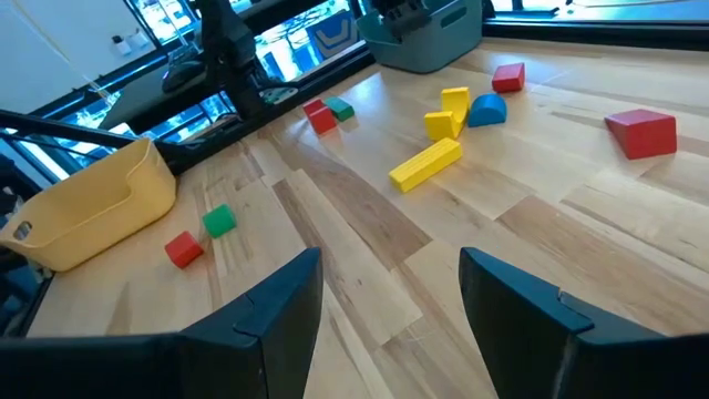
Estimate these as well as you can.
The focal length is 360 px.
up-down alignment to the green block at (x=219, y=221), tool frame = 0.108 m down
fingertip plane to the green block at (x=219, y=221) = 0.275 m
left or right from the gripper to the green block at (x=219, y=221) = Left
